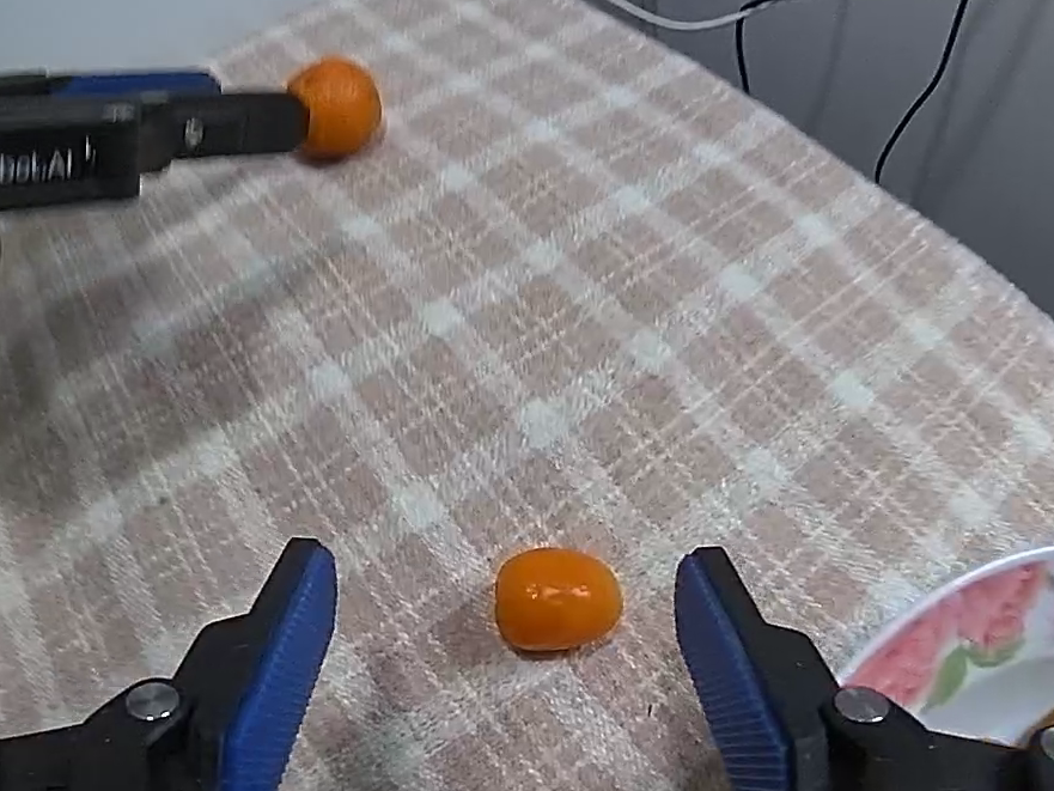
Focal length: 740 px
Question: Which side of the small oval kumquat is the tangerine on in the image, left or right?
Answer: left

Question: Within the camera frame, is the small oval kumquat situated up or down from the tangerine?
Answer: down

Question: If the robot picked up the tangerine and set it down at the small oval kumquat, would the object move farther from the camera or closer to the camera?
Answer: closer

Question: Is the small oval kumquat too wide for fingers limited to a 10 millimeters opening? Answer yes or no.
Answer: Yes

